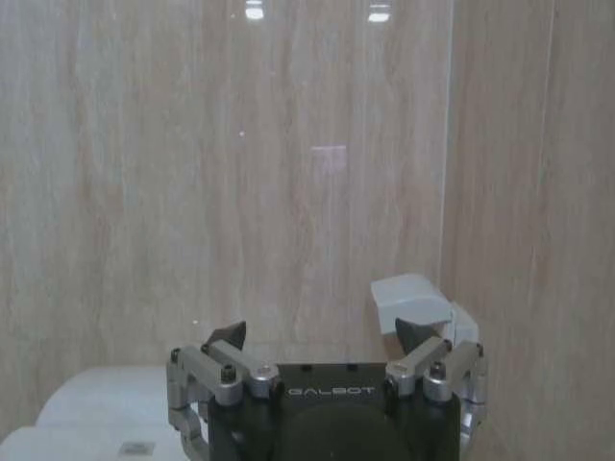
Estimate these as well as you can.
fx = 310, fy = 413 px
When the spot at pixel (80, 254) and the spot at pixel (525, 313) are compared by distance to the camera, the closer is the spot at pixel (525, 313).
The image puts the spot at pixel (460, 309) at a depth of 52 cm.
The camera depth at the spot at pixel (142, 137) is 60 cm.
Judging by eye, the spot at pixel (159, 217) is 61 cm from the camera.
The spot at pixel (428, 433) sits 12 cm from the camera.
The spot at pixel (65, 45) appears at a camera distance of 58 cm.
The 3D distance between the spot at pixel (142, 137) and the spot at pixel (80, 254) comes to 22 cm.
